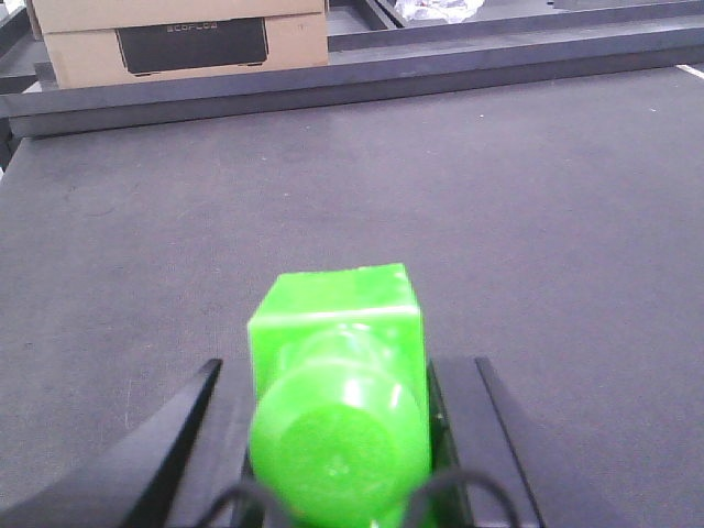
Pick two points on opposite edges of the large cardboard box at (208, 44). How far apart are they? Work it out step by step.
Actual span ≈ 46.2 cm
Edges: (46, 44), (326, 44)
Span in pixels = 326 − 46 = 280 px
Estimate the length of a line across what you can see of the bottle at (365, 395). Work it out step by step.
Actual span ≈ 3.0 cm
Edges: (256, 397), (426, 395)
Span in pixels = √((426 − 256)² + (397 − 395)²) = 170 px
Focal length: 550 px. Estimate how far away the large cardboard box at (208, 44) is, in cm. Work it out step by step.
Distance = focal length × actual span ÷ span in pixels = 550 × 46.2 ÷ 280 = 90.8 cm
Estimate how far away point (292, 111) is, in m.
1.01
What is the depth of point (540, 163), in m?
0.85
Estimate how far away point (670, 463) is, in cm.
45.4
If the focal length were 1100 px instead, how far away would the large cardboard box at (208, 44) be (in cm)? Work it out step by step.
Distance = focal length × actual span ÷ span in pixels = 1100 × 46.2 ÷ 280 = 181.5 cm
